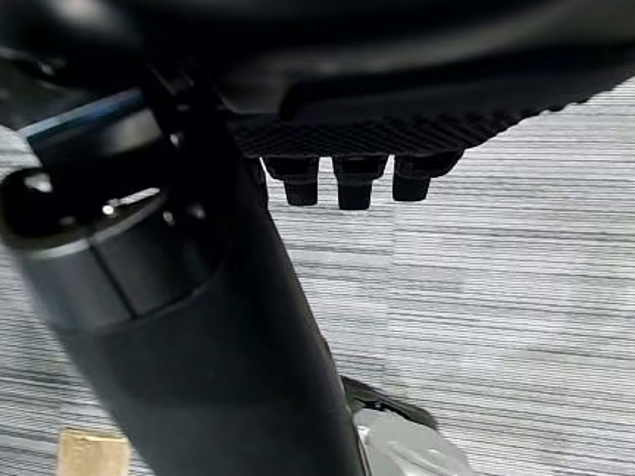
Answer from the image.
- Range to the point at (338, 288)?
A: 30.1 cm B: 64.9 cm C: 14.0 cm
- B
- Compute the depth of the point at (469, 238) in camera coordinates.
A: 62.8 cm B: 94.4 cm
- A
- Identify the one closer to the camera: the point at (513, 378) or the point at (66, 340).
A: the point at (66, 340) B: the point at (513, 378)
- A
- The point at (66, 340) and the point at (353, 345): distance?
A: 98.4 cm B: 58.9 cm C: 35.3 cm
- B
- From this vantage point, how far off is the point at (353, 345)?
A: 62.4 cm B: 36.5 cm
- A
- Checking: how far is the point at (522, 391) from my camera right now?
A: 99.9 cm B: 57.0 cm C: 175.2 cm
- B
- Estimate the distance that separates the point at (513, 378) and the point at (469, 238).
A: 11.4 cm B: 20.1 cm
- B
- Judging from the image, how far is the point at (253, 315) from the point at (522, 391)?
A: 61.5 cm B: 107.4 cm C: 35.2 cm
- A
